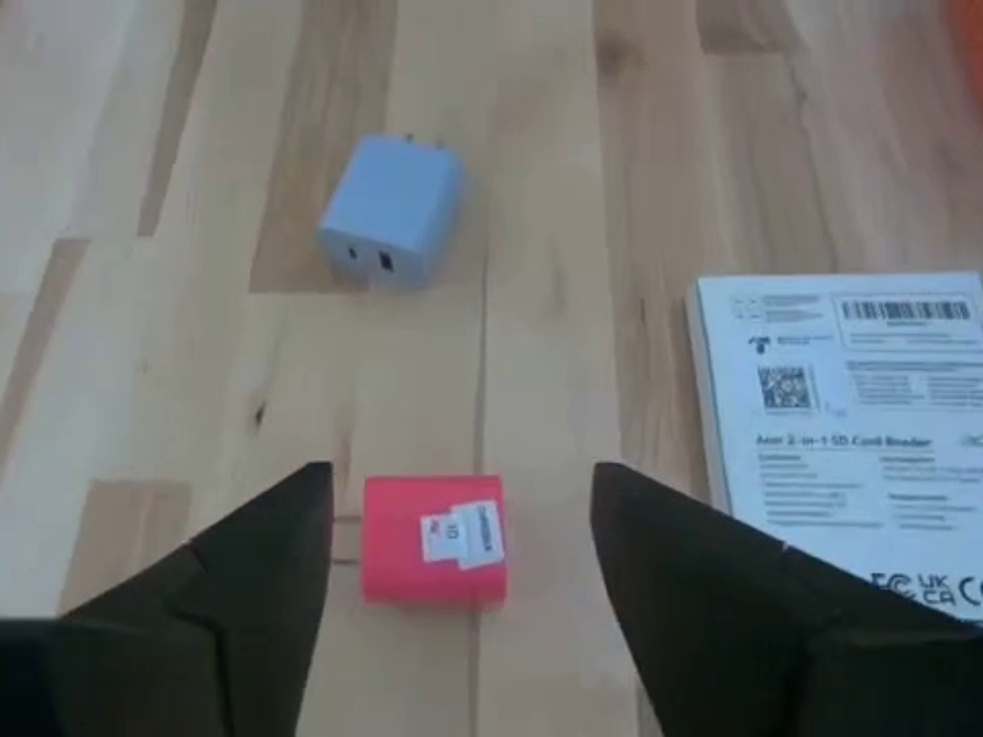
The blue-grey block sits 0.14 m from the gripper's fingertips.
